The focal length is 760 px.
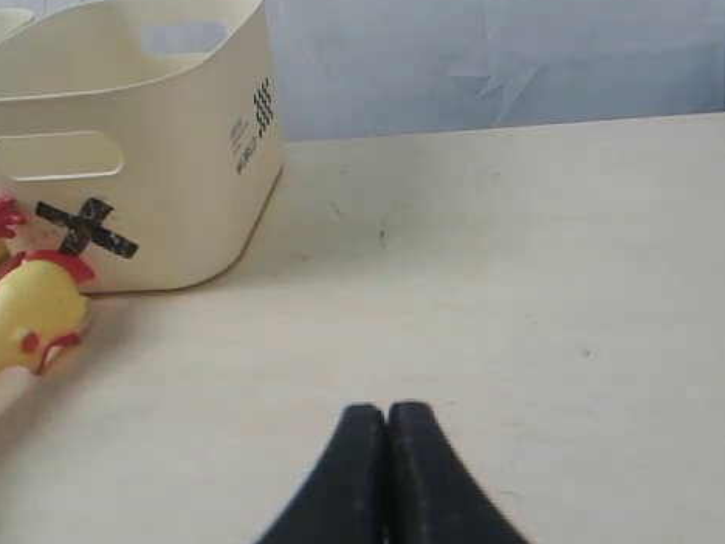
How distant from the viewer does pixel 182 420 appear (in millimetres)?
409

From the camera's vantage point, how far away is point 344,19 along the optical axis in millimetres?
755

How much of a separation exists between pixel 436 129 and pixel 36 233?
0.437m

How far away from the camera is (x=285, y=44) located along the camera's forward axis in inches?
30.74

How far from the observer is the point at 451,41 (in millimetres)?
748

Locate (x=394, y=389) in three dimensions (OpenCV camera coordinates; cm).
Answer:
(1.7, 6.2, 40.5)

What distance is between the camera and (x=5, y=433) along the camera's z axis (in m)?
0.422

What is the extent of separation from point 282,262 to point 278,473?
0.193 metres

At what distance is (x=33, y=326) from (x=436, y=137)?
14.86 inches

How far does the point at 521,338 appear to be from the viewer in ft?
1.394

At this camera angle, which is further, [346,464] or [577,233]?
[577,233]

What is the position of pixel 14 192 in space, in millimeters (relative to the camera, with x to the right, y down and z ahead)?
(-214, -49, 480)

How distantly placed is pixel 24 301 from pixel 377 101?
0.461 meters

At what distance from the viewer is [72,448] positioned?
1.327ft

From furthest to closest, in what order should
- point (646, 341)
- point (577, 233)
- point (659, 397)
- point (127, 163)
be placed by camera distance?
point (577, 233)
point (127, 163)
point (646, 341)
point (659, 397)

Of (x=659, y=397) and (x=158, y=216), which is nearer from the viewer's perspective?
(x=659, y=397)

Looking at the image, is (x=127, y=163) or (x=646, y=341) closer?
(x=646, y=341)

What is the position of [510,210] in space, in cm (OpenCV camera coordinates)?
(10.7, -4.5, 54.9)

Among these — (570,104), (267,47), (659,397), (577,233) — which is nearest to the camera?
(659,397)

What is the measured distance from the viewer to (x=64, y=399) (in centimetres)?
43.9

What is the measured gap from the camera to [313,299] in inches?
19.13

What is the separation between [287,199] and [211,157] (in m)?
0.130

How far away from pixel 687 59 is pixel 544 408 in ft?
1.601
